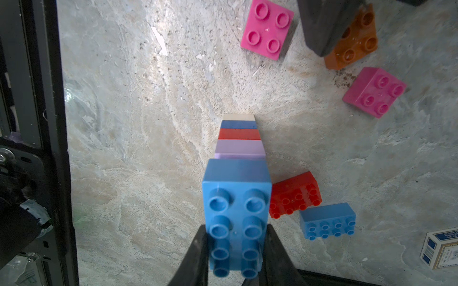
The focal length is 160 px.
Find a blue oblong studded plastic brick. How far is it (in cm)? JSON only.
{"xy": [236, 183], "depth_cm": 7.5}
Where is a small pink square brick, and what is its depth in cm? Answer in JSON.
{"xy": [376, 88], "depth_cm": 13.8}
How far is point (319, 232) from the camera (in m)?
0.208
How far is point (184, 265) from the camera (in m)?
0.066
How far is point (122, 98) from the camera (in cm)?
16.6
